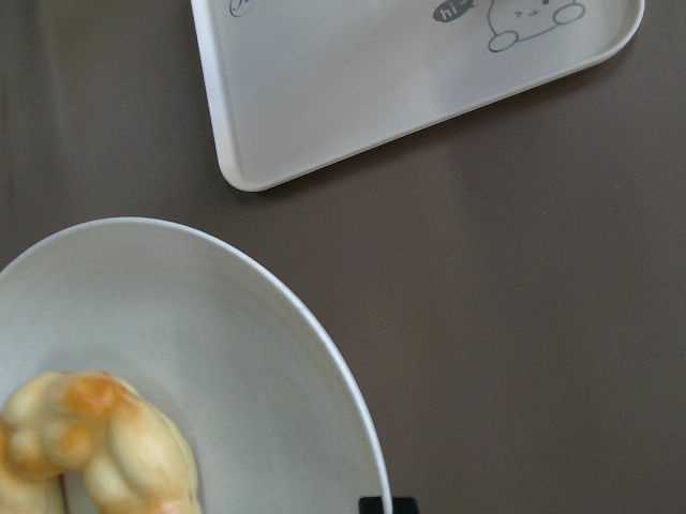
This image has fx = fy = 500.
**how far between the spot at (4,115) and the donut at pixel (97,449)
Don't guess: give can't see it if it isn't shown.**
51.3 centimeters

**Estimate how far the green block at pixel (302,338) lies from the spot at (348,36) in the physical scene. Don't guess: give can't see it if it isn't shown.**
can't see it

